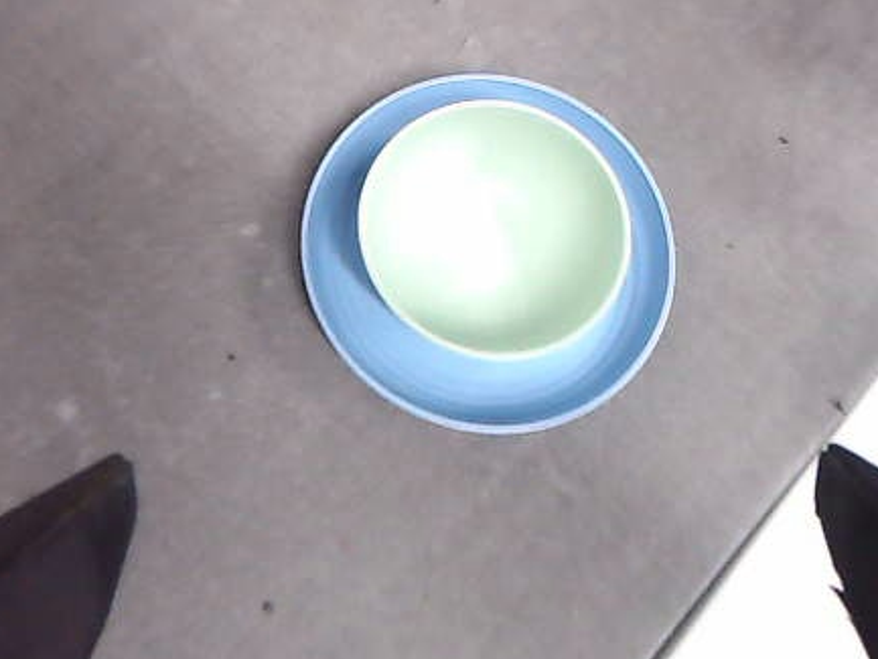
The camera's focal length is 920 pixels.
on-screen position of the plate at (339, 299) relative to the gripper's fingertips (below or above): Above
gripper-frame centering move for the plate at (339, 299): Left by 74 mm, down by 119 mm
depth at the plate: 479 mm
